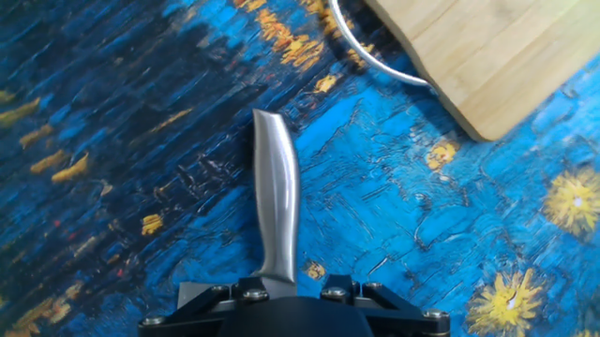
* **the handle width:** 1.2 inches
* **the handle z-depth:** 11.2 inches
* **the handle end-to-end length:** 4.4 inches
